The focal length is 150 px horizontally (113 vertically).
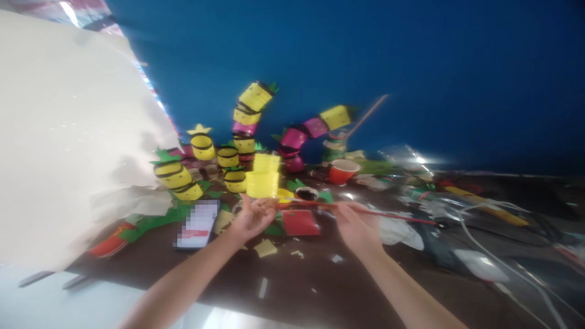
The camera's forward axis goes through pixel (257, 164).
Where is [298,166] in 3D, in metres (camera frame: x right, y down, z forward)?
(0.141, 0.011, 0.496)

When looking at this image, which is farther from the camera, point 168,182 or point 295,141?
point 295,141

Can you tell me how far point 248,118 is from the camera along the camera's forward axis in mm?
385

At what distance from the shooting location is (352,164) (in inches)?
17.48

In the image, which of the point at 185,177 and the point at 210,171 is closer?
the point at 185,177

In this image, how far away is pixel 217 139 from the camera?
1.486ft

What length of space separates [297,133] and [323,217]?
11.56 inches

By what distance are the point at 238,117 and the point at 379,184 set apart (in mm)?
484

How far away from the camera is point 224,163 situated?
45.0cm

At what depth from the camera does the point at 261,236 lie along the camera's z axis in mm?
333

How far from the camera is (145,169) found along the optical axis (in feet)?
1.435

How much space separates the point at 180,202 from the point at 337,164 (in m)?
0.473

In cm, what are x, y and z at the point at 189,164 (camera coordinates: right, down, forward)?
(-22.9, 0.1, 48.9)

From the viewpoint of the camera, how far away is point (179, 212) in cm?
39.0

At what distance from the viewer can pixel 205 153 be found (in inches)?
16.03

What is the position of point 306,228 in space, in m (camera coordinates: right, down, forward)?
(0.115, 0.200, 0.340)

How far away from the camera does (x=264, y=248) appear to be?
31.0 cm

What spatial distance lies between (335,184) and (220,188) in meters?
0.375

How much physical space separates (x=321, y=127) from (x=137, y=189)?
54.2 cm

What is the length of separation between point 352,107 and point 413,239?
0.432 meters

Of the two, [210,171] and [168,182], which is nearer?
[168,182]
